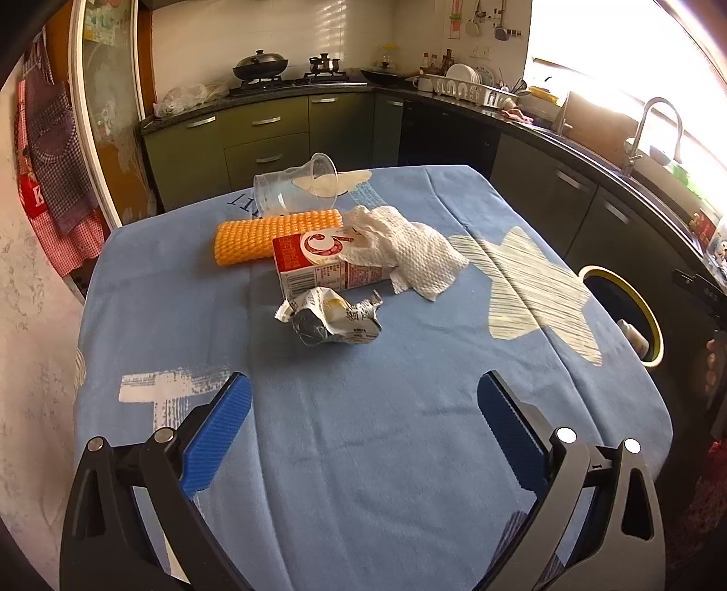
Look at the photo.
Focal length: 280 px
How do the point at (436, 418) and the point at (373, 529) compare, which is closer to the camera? The point at (373, 529).
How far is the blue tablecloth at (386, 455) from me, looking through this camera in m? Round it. 0.16m.
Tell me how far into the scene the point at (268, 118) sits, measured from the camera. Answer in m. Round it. 1.13m.
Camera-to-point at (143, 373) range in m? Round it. 0.18m.
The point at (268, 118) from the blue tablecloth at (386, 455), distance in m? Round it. 1.48m.
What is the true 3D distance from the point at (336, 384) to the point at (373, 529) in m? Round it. 0.11m.
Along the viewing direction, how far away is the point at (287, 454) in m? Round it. 0.16m.
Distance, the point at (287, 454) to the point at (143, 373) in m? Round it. 0.15m.
